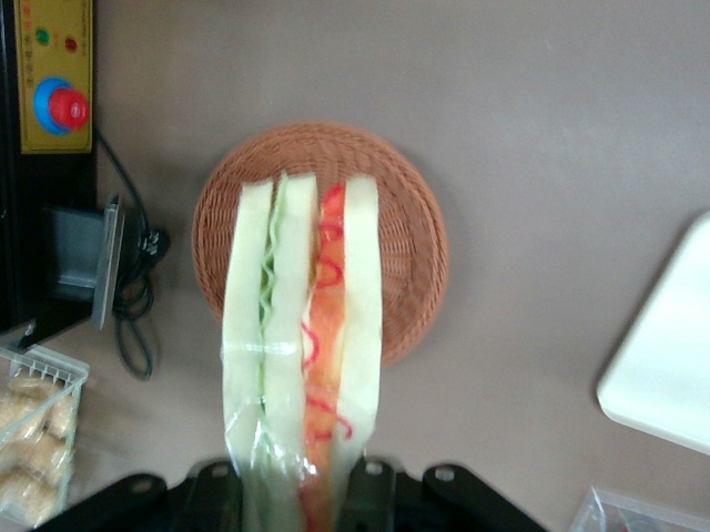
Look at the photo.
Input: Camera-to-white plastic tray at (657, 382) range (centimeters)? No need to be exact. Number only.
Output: 50
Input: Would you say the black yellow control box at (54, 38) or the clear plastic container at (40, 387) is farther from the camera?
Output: clear plastic container
